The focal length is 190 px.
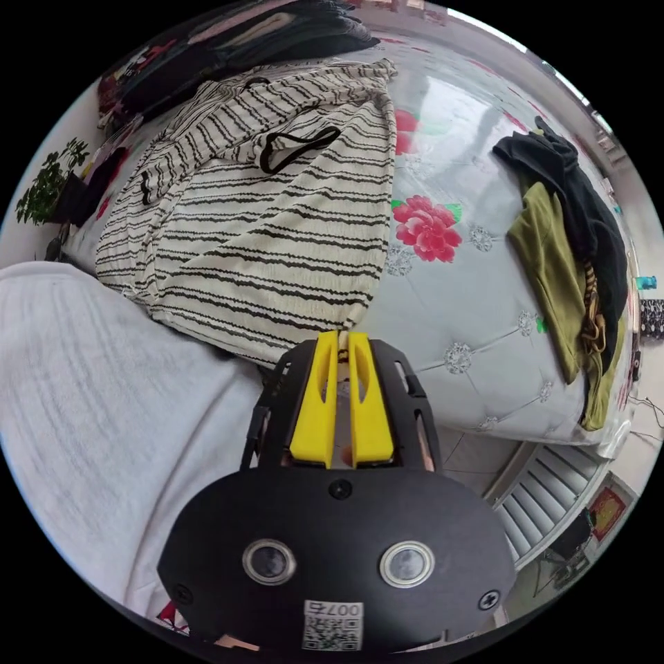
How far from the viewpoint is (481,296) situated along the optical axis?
162 millimetres

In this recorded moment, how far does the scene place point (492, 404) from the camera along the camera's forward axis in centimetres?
16.5

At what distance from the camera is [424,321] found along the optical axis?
16.7cm

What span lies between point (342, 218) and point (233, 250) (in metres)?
0.110

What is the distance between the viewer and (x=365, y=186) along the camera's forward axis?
162 millimetres

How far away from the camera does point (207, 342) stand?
186 millimetres

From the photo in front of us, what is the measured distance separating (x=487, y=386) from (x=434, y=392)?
2.57 inches

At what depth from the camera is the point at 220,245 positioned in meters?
0.161

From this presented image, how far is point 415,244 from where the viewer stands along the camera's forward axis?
6.44 inches

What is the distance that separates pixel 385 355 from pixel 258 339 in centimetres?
12.1

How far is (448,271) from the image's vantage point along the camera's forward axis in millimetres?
163

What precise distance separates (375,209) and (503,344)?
0.625ft

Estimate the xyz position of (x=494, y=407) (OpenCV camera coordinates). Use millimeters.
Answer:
(181, 77, 165)

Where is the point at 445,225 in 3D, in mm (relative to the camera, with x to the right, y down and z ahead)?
(115, -117, 160)

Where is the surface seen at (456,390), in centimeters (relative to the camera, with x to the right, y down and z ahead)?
(12.4, 5.1, 16.9)

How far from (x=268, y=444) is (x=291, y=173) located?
0.240 meters

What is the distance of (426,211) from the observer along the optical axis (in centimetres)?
16.1

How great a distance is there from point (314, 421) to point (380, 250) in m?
0.149
